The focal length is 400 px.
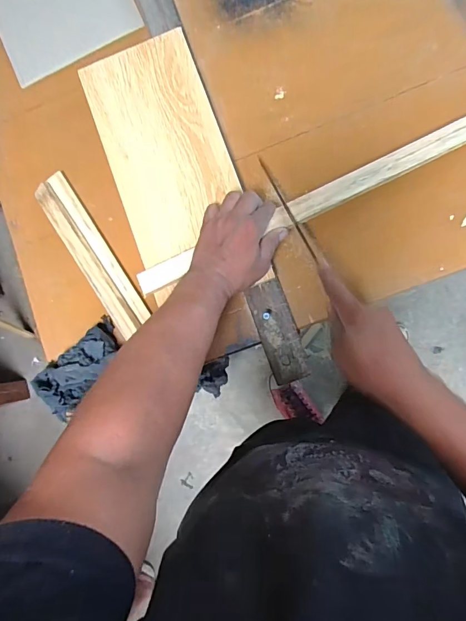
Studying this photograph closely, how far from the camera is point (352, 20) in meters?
0.55

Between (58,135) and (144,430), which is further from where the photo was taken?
(58,135)

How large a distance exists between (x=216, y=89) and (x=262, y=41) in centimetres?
9.5

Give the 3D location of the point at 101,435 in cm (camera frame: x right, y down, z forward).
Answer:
(-8.4, 8.0, 25.5)

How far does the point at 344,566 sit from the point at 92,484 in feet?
0.49

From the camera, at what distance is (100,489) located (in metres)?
0.24

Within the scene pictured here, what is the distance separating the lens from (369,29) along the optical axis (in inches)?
21.38

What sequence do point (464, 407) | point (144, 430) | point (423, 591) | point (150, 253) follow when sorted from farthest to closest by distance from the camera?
point (150, 253), point (464, 407), point (144, 430), point (423, 591)

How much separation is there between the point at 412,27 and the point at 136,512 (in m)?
0.66

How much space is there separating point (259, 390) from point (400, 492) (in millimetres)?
1020

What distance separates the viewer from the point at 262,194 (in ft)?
1.79

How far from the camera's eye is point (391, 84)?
1.757ft

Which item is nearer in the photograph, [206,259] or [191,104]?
[206,259]

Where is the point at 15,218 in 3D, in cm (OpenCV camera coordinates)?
(-32.0, -13.6, 58.7)

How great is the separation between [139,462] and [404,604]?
0.17 m

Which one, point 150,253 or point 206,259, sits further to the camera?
point 150,253

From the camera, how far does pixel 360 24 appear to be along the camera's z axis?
54.5 centimetres

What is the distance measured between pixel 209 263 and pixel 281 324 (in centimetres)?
13.1

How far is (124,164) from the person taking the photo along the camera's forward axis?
541 millimetres

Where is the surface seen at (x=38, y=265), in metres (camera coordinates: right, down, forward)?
(-0.282, -0.065, 0.579)

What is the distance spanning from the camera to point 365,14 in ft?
1.79

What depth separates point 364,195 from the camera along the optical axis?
20.01 inches

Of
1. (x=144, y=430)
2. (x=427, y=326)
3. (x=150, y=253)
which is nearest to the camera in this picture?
(x=144, y=430)
